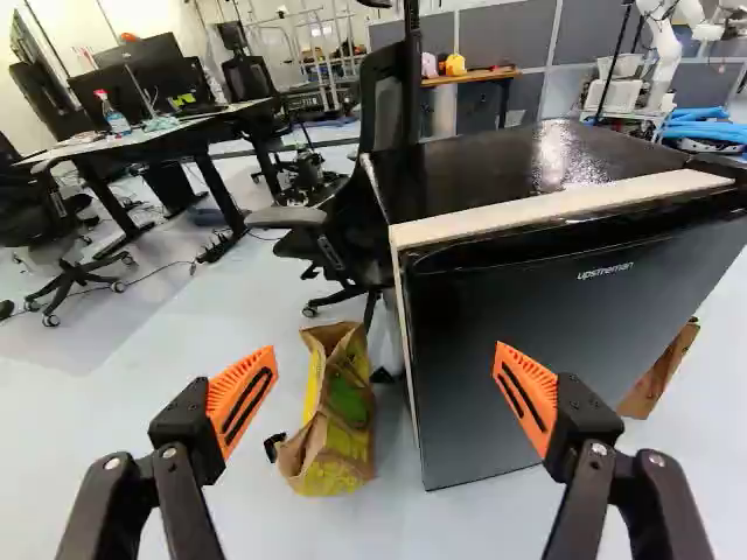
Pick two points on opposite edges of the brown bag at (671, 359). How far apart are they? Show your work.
Real span ≈ 33.0 cm
Endpoints: (629, 415), (698, 324)
Span in the image = √((698 - 629)² + (415 - 324)²) = 114 px
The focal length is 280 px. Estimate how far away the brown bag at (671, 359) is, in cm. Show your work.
Distance = focal length · real span / span in the image = 280 · 33.0 / 114 = 81.1 cm
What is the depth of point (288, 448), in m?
0.65
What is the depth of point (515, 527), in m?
0.69
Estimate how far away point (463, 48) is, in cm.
244.3
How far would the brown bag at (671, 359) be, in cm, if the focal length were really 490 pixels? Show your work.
Distance = focal length · real span / span in the image = 490 · 33.0 / 114 = 141.8 cm
